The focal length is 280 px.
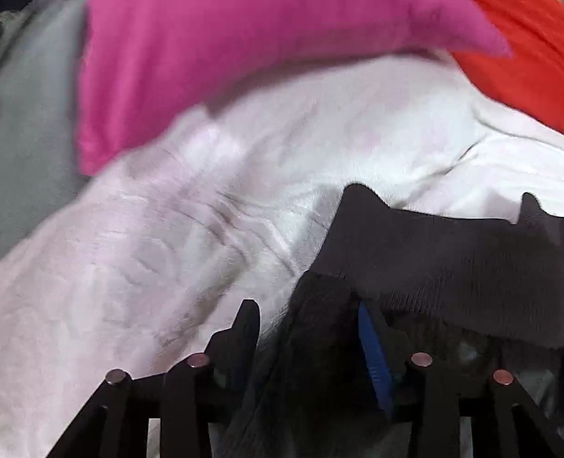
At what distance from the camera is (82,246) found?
7.33 inches

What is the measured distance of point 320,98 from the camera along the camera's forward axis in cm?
21.4

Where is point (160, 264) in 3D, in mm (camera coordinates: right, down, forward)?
(-82, 24, 177)

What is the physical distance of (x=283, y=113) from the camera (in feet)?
0.71

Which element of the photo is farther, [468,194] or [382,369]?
[468,194]

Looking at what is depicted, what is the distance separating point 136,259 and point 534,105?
0.61m

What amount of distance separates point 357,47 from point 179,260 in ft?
0.64

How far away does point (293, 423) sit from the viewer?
0.09 metres

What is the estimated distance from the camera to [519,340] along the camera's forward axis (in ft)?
0.34

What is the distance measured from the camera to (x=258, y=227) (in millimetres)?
197

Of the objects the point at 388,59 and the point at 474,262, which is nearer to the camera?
the point at 474,262

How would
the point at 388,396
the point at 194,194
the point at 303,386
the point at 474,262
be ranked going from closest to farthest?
the point at 388,396
the point at 303,386
the point at 474,262
the point at 194,194

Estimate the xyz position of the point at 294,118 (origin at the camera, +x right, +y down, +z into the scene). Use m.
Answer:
(0.009, -0.089, 0.217)

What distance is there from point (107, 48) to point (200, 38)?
0.05 meters

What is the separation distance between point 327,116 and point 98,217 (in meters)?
0.21

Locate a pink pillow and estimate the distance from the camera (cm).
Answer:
(224, 38), 11.5 cm

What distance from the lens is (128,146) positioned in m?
0.13

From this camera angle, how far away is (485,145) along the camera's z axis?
253 mm
